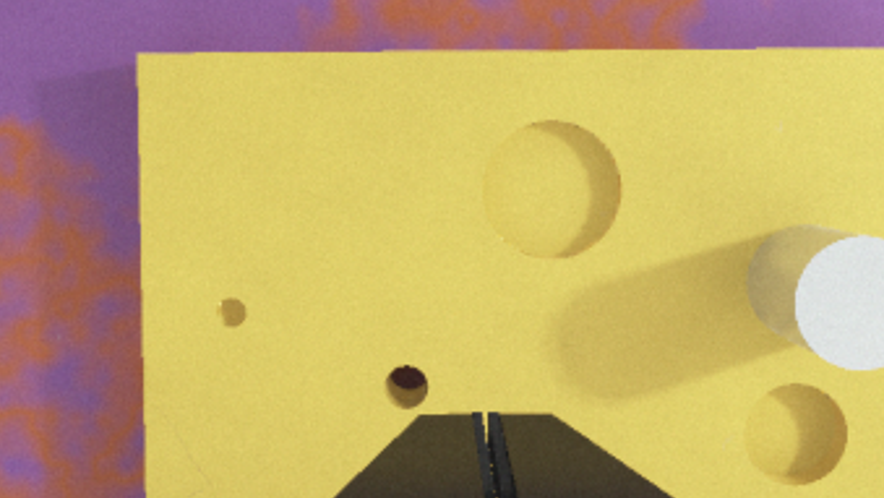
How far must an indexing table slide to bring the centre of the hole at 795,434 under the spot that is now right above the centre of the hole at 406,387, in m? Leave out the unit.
0.093
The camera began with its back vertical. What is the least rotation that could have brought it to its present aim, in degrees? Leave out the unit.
83
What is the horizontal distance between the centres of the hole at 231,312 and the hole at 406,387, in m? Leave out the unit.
0.045
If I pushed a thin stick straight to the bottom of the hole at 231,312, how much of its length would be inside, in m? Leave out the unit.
0.003
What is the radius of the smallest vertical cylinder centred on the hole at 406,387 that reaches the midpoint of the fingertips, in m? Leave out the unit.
0.020
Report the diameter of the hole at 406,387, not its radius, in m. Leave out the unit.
0.010
